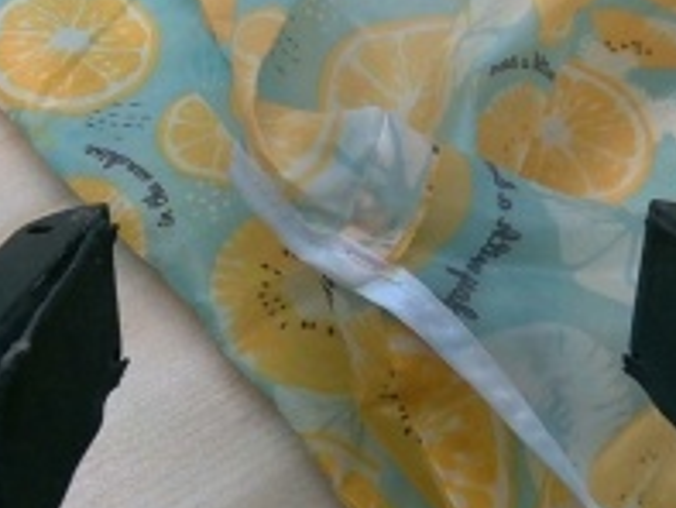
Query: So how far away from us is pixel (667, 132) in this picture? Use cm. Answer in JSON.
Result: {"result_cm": 20.8}
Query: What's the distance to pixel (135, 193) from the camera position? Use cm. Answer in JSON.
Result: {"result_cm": 18.6}
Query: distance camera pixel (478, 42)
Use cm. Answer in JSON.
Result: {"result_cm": 14.5}
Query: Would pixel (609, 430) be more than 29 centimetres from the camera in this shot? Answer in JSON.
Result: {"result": false}
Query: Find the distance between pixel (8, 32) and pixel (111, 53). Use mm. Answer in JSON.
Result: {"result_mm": 32}
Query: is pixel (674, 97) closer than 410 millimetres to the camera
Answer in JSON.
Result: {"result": true}
